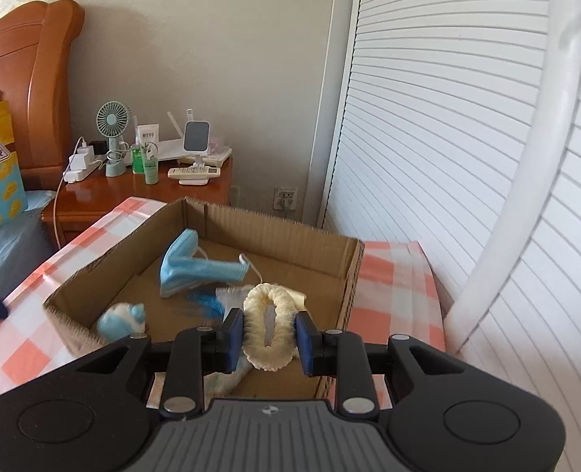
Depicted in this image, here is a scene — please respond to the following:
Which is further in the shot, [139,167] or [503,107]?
[139,167]

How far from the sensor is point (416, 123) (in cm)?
49.9

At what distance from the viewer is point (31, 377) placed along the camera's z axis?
0.20 meters

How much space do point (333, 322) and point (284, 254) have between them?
11.8cm

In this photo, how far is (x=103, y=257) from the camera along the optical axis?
27.3 centimetres

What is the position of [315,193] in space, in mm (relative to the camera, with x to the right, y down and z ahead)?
(91, -152, 1081)

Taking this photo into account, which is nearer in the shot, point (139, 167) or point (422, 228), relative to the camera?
point (422, 228)

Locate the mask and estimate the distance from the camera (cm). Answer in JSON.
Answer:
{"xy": [195, 269], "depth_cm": 29.1}

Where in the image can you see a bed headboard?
(16, 82)

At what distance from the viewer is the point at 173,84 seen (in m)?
0.81

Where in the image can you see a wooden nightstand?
[138,190]

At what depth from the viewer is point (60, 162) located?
0.67m

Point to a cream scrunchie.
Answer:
(269, 326)

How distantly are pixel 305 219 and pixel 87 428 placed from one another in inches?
43.79

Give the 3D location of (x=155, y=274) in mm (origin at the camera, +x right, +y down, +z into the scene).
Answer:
(-163, 47, 341)

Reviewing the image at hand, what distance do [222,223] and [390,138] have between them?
414 mm

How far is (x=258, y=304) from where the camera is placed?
157mm

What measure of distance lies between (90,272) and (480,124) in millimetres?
504

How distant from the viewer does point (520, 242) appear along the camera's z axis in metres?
0.24

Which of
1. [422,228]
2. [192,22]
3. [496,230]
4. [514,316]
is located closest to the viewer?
[514,316]

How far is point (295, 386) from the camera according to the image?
24.5cm
